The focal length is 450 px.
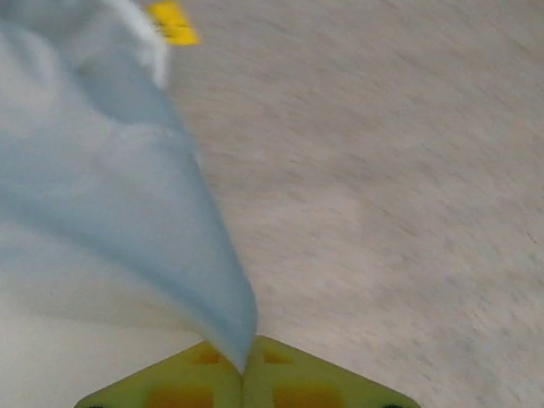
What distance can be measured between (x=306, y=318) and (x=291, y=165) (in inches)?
4.08

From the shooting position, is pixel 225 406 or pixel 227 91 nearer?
pixel 225 406

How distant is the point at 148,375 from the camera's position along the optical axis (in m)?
0.072

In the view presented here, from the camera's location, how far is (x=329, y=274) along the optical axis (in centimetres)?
29.9

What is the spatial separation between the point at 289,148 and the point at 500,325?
182 mm

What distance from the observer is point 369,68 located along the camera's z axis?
336 mm

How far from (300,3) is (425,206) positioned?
0.589 ft

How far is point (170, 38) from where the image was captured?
32.5 cm

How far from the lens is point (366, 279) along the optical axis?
0.986 feet

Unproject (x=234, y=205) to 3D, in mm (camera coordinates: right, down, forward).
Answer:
(-26, 1, 302)

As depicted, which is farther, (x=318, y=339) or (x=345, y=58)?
(x=345, y=58)

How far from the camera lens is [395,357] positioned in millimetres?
291

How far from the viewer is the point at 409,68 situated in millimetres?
339

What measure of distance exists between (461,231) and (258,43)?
0.649 ft

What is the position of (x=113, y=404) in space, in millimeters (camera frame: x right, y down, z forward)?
(-23, 29, 64)

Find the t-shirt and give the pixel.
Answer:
(42, 178)

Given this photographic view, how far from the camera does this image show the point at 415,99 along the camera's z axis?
0.334m

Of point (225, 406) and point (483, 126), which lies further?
point (483, 126)
